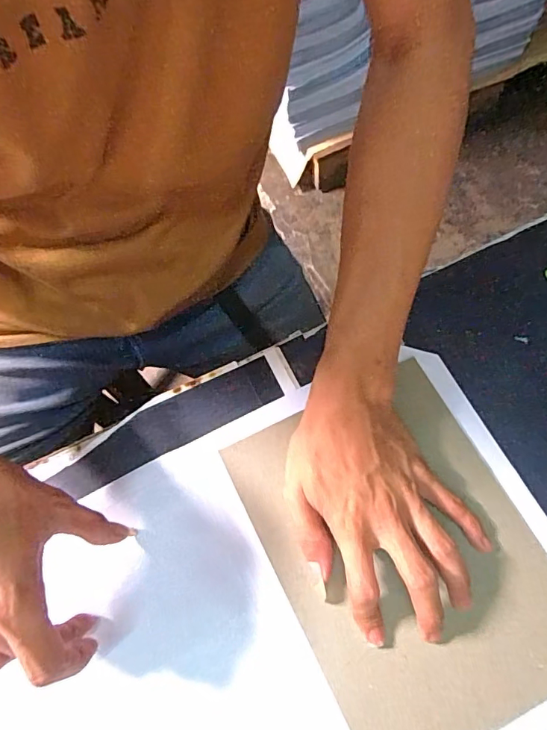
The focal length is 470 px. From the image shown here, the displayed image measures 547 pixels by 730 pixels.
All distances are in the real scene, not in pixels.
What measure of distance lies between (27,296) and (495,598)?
44.2 centimetres

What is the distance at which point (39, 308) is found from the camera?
0.439 metres

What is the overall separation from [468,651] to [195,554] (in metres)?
0.193

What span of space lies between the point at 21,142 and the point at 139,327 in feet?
0.701

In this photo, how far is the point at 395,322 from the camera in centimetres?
32.3

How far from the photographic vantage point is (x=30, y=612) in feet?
0.785

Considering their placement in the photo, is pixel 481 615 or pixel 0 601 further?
pixel 481 615

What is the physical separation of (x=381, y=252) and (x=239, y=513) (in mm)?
205

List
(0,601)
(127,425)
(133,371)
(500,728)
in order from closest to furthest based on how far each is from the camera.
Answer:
(0,601)
(500,728)
(127,425)
(133,371)

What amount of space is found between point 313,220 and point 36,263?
45.46 inches

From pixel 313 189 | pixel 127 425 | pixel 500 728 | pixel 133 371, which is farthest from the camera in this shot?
pixel 313 189

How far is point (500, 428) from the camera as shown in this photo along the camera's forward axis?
1.237ft

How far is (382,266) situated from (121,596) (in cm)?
28.6

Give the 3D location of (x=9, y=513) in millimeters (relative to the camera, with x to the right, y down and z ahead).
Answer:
(-137, 78, 247)

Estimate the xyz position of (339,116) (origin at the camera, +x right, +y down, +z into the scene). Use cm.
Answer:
(18.3, -67.0, 133.0)

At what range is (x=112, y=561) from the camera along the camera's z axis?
1.066 feet

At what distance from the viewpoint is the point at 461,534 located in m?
0.313

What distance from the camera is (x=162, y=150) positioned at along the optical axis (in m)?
0.351

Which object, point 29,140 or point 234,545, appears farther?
point 234,545

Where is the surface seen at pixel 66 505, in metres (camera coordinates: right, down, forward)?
(-0.122, 0.084, 0.280)

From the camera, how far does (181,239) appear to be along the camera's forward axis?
17.50 inches

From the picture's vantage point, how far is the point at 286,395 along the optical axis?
1.211ft
